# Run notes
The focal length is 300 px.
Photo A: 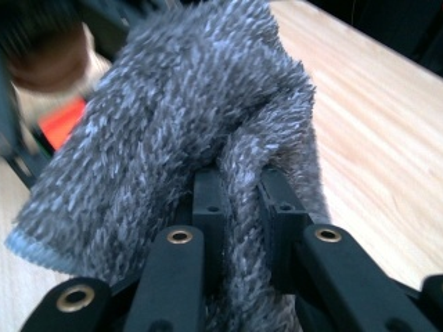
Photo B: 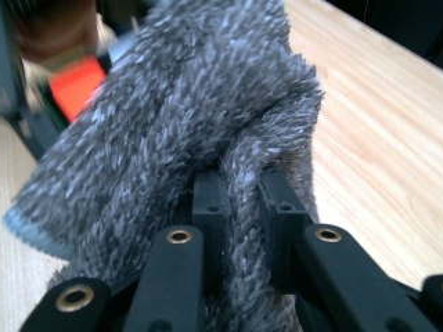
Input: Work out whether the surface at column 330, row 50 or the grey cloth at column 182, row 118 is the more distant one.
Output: The surface at column 330, row 50
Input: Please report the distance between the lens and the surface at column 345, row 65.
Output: ~41.1cm
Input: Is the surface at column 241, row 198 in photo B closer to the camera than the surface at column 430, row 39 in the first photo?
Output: Yes
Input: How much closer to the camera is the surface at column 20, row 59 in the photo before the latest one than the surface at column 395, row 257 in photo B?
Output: 8.1cm
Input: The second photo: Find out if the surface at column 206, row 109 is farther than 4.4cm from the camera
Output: Yes
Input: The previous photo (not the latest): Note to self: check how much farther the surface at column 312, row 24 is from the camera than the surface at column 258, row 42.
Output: ~41.9cm
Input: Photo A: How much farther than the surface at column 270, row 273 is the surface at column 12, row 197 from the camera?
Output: ~14.9cm
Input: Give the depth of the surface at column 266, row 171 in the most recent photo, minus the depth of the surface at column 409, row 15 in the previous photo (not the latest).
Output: -120.5cm
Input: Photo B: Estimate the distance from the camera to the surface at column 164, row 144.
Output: ~8.4cm
